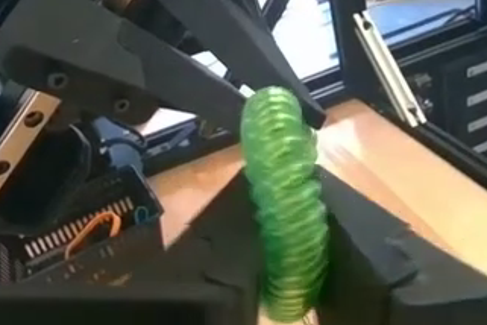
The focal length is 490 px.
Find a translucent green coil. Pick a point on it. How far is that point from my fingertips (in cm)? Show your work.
Where the fingertips would meet: at (279, 188), depth: about 11.0 cm
Translucent green coil: at (295, 202), depth: about 8.1 cm
Ahead = object depth - fingertip depth = 8.1 - 11.0 = -2.9 cm
Right of the fingertips: about 0.0 cm
Down from the fingertips: about -0.3 cm
Straight-line distance = sqrt(ahead^2 + right^2 + down^2) = sqrt((-2.9)^2 + 0.0^2 + (-0.3)^2) = 2.9 cm
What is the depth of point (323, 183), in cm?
9.4
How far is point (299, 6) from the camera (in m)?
0.654
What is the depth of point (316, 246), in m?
0.079
